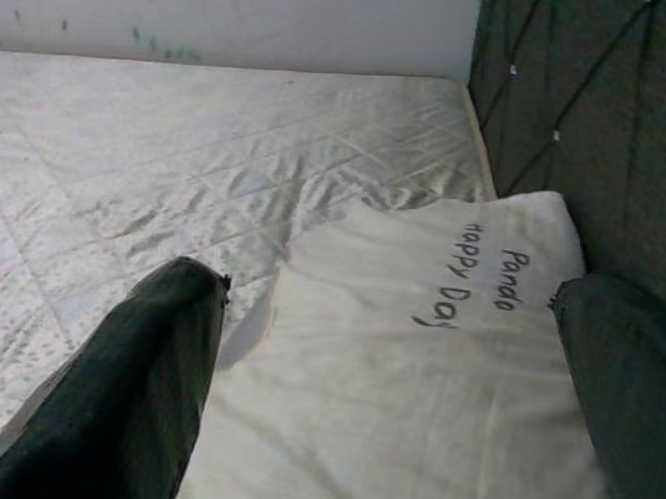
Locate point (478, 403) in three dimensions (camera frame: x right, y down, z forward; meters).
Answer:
(0.093, 0.099, 0.320)

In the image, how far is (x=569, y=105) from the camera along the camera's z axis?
0.538 m

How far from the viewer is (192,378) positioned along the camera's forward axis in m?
0.083

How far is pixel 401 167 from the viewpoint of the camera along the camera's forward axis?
2.908ft

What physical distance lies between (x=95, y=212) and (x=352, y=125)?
498mm

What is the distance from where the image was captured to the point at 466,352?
1.129ft

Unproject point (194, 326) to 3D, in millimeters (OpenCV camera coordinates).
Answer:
(-22, 12, 82)

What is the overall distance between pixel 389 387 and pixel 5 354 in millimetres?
460

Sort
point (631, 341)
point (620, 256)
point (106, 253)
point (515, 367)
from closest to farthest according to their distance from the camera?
point (631, 341)
point (515, 367)
point (620, 256)
point (106, 253)

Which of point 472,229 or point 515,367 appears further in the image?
point 472,229

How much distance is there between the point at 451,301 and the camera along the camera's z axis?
37.9cm

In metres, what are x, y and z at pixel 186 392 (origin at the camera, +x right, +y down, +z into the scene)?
(-0.023, 0.023, 0.081)

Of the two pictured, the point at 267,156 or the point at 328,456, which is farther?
the point at 267,156

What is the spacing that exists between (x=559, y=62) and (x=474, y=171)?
31.1 cm

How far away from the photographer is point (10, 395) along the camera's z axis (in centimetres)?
52.0

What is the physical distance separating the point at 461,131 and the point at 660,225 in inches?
26.50

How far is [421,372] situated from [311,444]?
8.6 centimetres

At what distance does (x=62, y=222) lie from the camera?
0.755 m

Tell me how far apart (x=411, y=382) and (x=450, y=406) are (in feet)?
0.091

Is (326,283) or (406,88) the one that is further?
(406,88)

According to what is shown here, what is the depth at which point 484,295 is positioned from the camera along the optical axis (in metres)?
0.387

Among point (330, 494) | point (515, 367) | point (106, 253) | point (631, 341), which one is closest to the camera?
point (631, 341)

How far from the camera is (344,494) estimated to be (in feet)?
0.877
